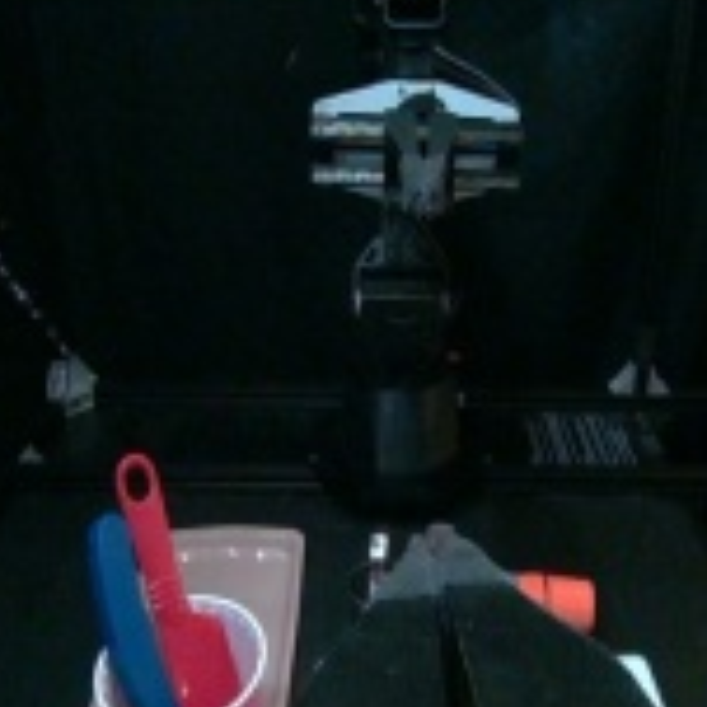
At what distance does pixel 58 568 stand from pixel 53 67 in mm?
439

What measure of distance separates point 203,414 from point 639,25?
0.586 meters

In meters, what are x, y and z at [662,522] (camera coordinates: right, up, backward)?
(0.295, -0.120, -0.670)

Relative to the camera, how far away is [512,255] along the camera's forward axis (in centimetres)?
88.1

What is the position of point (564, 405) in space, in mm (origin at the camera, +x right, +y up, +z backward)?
(249, -46, -851)

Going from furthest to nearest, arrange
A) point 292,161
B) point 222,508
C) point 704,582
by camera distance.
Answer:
point 292,161 → point 222,508 → point 704,582

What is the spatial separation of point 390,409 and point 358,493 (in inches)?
2.70

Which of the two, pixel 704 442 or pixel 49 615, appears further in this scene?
pixel 704 442

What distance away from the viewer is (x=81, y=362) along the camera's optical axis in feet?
3.093

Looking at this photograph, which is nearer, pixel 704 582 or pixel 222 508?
pixel 704 582

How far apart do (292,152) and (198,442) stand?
267 millimetres

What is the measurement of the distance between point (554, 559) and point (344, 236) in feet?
1.282

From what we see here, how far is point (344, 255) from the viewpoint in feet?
2.900

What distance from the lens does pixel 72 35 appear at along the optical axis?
860 millimetres

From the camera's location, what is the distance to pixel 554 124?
839 millimetres

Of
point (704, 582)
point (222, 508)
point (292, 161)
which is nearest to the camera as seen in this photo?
point (704, 582)

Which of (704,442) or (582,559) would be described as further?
(704,442)

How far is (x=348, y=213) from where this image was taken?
87.2 cm

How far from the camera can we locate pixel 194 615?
447 mm

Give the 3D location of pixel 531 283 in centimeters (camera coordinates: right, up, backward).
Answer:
(21.6, 6.3, -88.7)

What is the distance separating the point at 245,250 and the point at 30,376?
0.858ft

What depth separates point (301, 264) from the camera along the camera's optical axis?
892mm

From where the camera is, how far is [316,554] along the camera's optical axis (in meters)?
0.657
